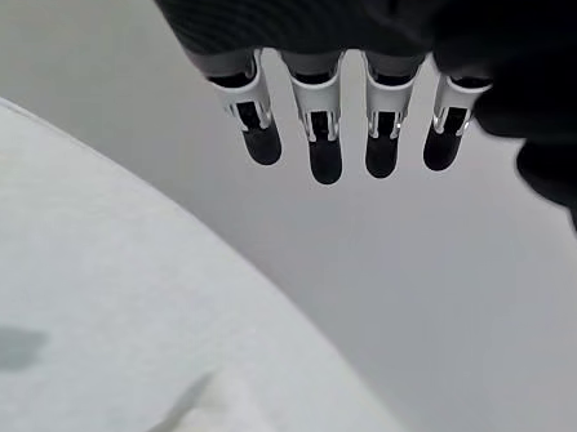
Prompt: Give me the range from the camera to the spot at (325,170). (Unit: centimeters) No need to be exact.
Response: 19

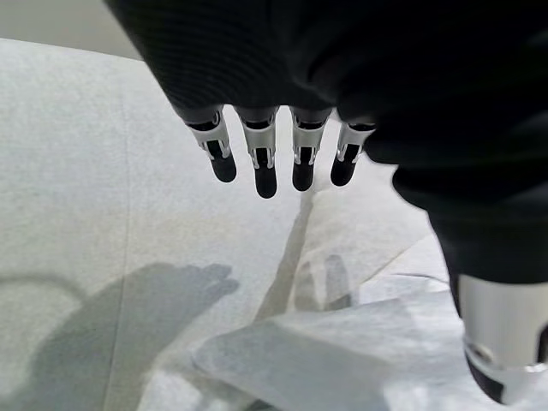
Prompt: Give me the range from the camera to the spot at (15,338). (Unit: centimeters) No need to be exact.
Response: 19

